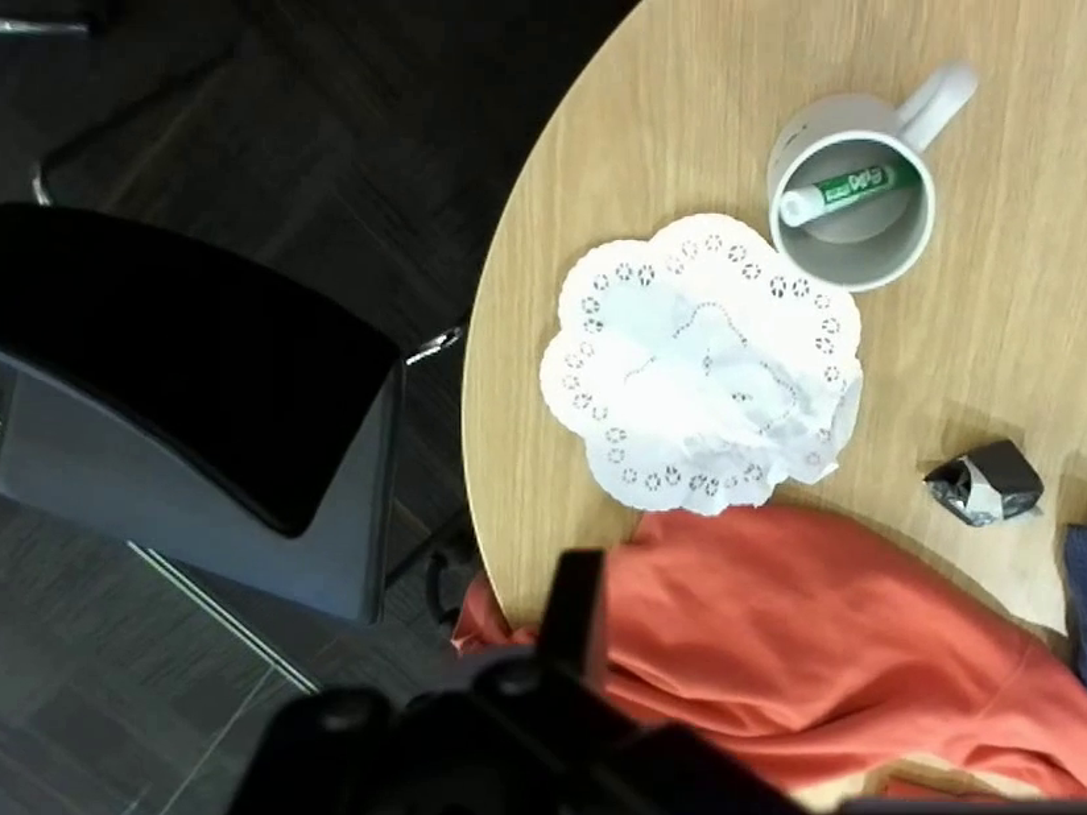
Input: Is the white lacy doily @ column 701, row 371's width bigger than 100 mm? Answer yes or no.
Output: yes
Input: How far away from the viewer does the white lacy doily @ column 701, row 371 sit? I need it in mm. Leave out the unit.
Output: 669
